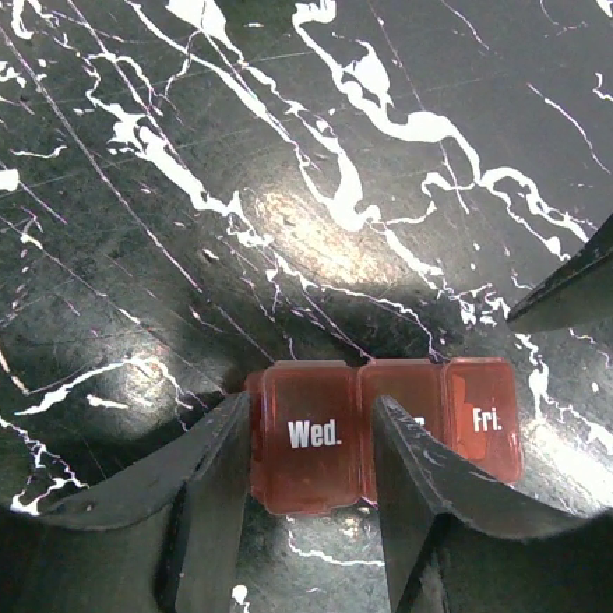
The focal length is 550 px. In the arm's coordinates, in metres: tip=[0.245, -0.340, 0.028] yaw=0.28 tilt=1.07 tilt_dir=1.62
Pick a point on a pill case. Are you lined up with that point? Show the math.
Pill case: pixel (482, 427)
Going straight down, the gripper lands at: (309, 410)
Gap right in the picture ≈ 0.053 m
Gap up in the picture ≈ -0.004 m
Picture right, in the arm's axes = (cos(yaw), sin(yaw)) = (cos(0.28), sin(0.28)) = (0.961, 0.276)
Picture up, in the arm's axes = (-sin(yaw), cos(yaw)) = (-0.276, 0.961)
Move = gap right · picture right + gap up · picture up = 0.053 · (0.961, 0.276) + (-0.004) · (-0.276, 0.961) = (0.052, 0.011) m
Goal = tip + move = (0.245, -0.340) + (0.052, 0.011) = (0.297, -0.329) m
Length of the move = √(0.052² + 0.011²) = 0.053 m
Lined up (within 0.02 m)? 0.053 ≥ 0.02, so no
